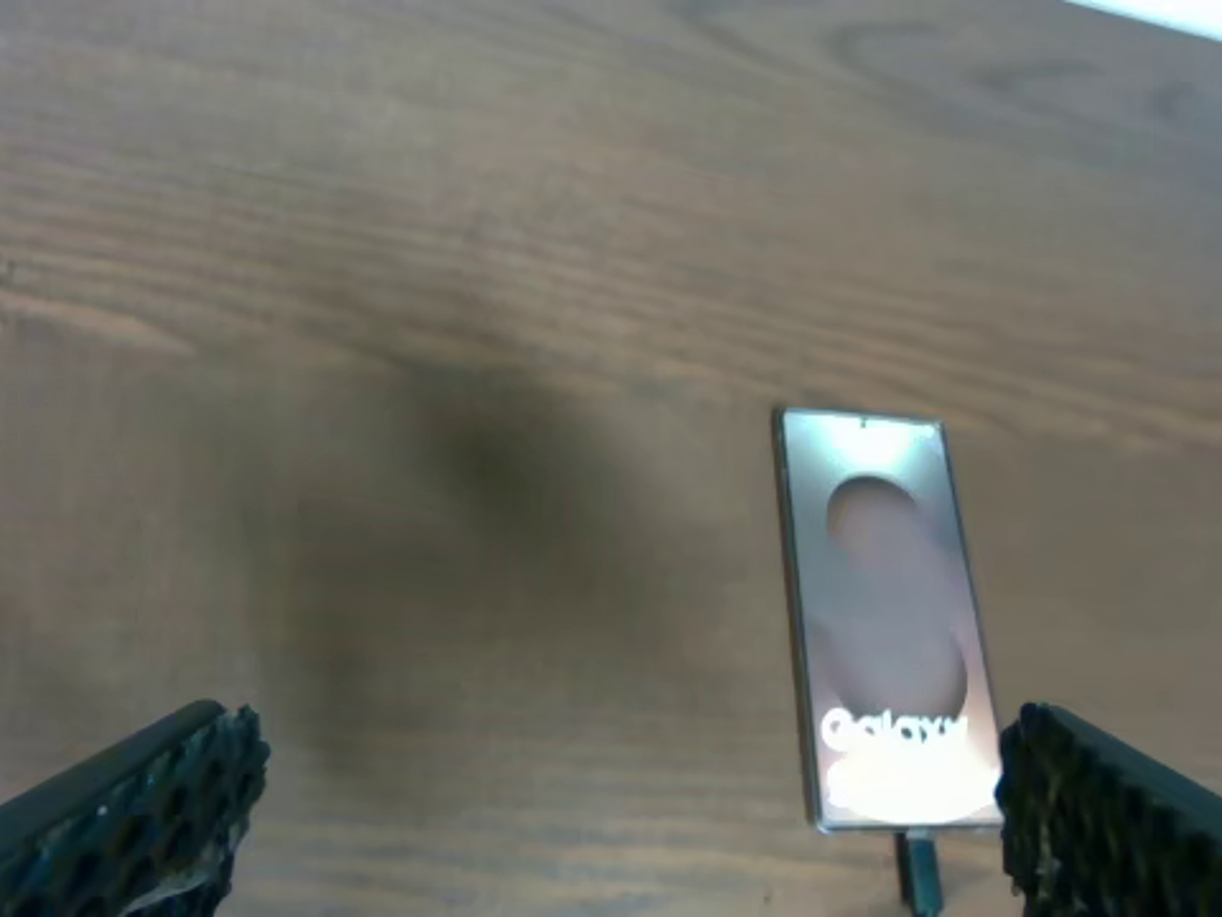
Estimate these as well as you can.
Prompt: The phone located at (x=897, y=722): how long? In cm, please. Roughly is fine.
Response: 16

